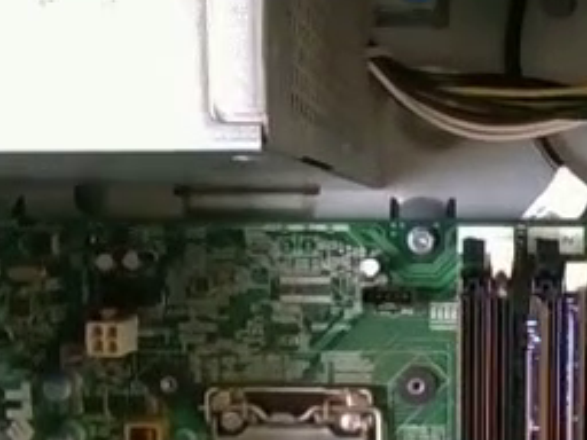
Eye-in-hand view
<question>The surface at (92, 372) is how far from the camera?</question>
<answer>Approximately 28.5 cm.</answer>
<question>Check whether the distance from the camera to the surface at (56, 56) is below 30 cm. Yes or no?</question>
<answer>Yes</answer>
<question>What depth would a depth sensor at the camera report for the surface at (491, 294)?</question>
<answer>I'd estimate 25.5 cm.</answer>
<question>Work out how far the surface at (10, 232) is from the camera's viewpoint.</question>
<answer>About 29.0 cm.</answer>
<question>Please tell me the depth of the surface at (503, 60) as seen from the camera.</question>
<answer>Around 27.0 cm.</answer>
<question>What depth does the camera see the surface at (429, 42) at?</question>
<answer>Somewhere near 27.4 cm.</answer>
<question>Depth estimate for the surface at (505, 106), please.</question>
<answer>It's about 25.9 cm away.</answer>
